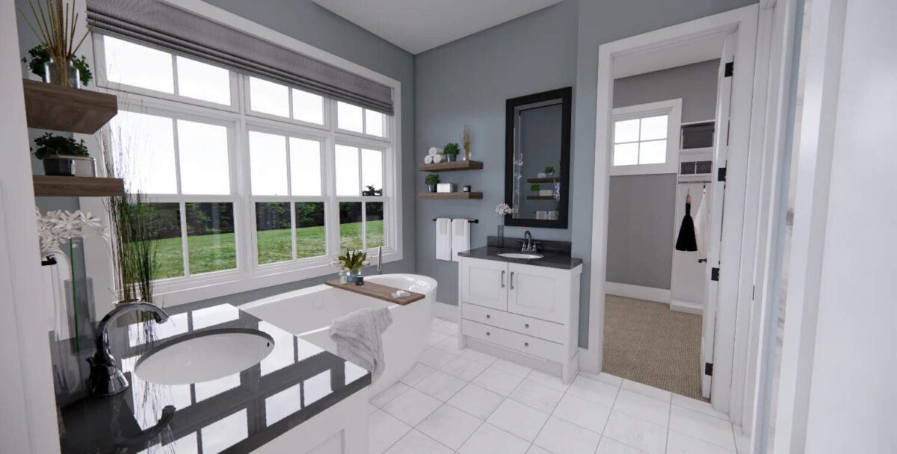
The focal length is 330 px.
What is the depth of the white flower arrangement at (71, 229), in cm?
111.2
